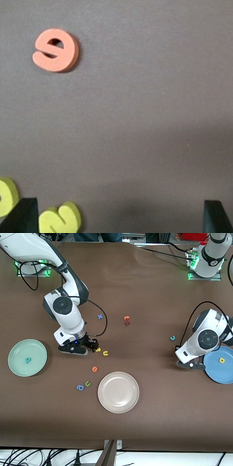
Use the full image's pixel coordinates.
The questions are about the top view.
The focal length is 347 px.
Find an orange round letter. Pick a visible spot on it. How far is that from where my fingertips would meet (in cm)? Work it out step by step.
Where the fingertips would meet: pixel (123, 212), depth ≈ 16.4 cm
Orange round letter: pixel (56, 50), depth ≈ 20.6 cm
Ahead = object depth - fingertip depth = 20.6 - 16.4 = 4.2 cm
Right of the fingertips ≈ -4.2 cm
Down from the fingertips ≈ -8.2 cm
Distance = sqrt(ahead^2 + right^2 + down^2) = sqrt(4.2^2 + (-4.2)^2 + (-8.2)^2) = 10.1 cm
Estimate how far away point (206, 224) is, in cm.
14.3
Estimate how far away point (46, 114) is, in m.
0.215
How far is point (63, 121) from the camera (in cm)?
21.4
